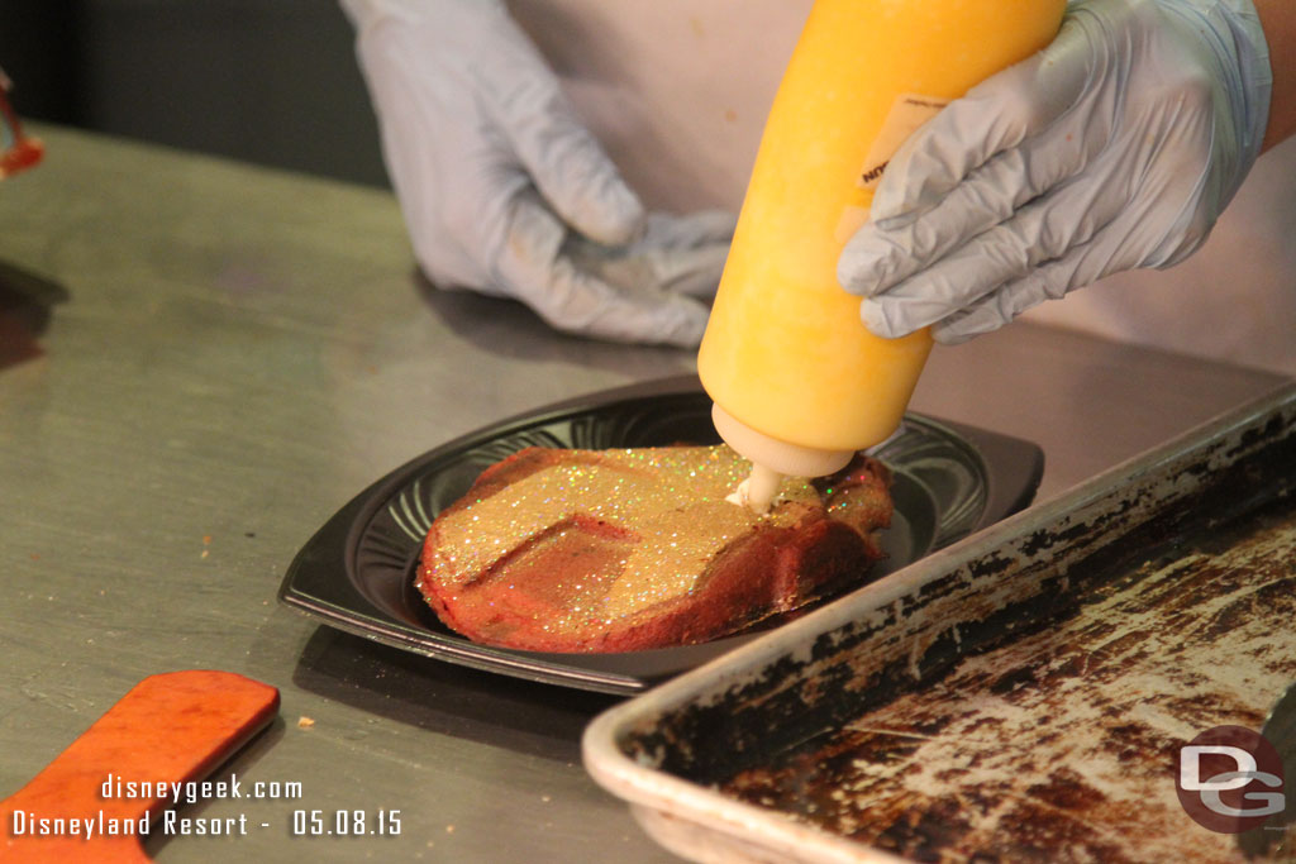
> What's the 3D distance the white label on bottle at x=897, y=133 to the squeeze bottle cap at x=776, y=449 (mm)? Leave out the unit.
113
> Estimate the distance from the camera to the squeeze bottle cap at x=776, y=449. Report lengths in mm. Leave out the unit.
642
